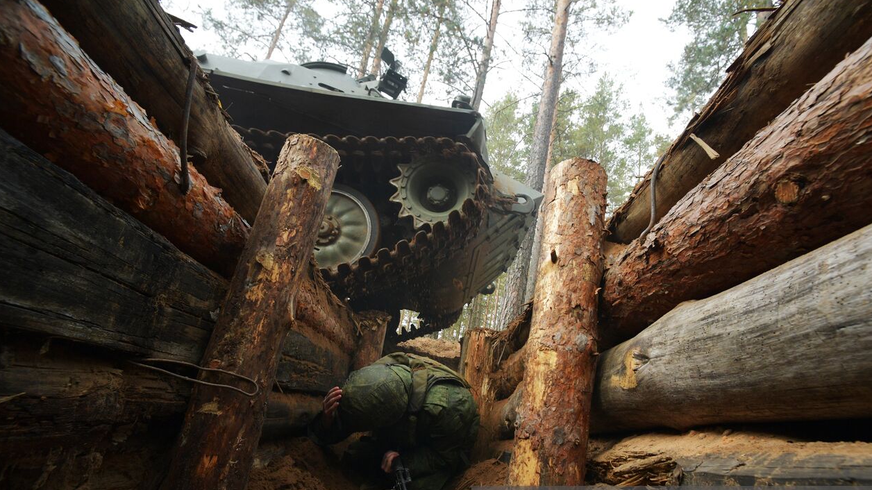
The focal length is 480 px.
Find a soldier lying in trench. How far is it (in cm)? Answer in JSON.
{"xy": [403, 420], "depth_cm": 192.4}
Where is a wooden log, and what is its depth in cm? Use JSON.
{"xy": [559, 365], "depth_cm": 130.7}
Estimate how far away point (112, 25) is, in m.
1.082
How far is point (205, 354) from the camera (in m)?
1.220
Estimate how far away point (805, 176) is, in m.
0.905
